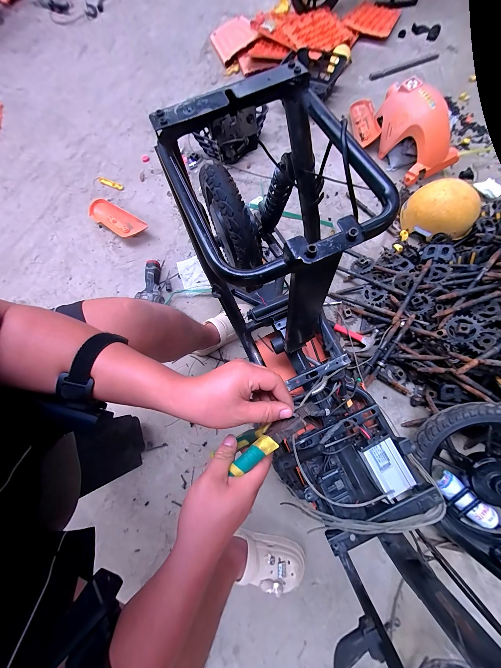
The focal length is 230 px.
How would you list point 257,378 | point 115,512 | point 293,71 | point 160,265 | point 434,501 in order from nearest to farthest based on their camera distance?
point 257,378 → point 293,71 → point 434,501 → point 115,512 → point 160,265

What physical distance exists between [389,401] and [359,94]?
67.83 inches

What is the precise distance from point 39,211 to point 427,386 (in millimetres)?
1804

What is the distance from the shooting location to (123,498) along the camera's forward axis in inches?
29.71

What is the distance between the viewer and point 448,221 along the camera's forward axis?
34.17 inches

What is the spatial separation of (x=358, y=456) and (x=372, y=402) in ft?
0.389

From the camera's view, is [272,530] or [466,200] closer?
[272,530]

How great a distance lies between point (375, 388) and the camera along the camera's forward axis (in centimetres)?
79.7

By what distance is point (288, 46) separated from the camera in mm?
1342

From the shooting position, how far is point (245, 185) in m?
1.079

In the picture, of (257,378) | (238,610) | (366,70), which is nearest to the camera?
(257,378)

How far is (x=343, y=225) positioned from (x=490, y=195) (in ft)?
4.312

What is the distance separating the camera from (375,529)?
0.417m

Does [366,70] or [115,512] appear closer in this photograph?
[115,512]

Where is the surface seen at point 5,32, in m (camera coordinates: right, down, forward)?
(-1.269, -1.562, 1.181)

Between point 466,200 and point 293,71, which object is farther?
point 466,200

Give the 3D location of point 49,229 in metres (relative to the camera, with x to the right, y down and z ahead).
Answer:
(-0.945, -0.490, 1.074)

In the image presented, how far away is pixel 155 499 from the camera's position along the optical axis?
2.442 feet

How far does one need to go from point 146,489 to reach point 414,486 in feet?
2.514

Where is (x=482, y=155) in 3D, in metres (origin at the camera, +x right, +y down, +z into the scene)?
(1.101, -0.845, 1.081)

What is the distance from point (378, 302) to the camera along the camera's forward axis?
82.9 centimetres

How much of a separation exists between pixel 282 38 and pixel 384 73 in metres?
0.649

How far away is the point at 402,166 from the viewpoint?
1.075 meters
